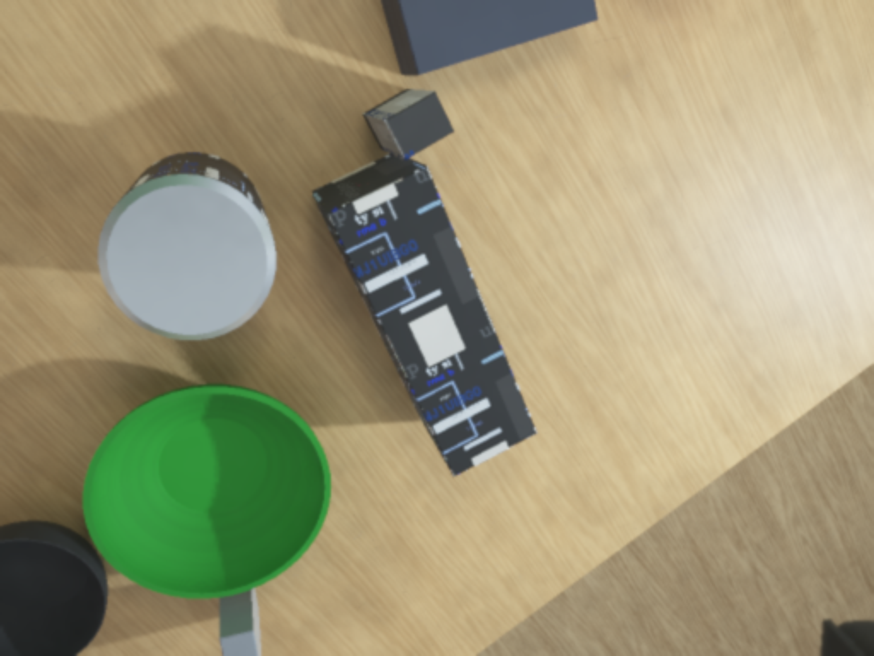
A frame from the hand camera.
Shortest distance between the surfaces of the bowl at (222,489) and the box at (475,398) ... 60 mm
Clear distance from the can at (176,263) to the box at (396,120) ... 73 mm
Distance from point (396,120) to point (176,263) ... 128 mm
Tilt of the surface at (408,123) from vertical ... 90 degrees
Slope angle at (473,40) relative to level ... 0 degrees
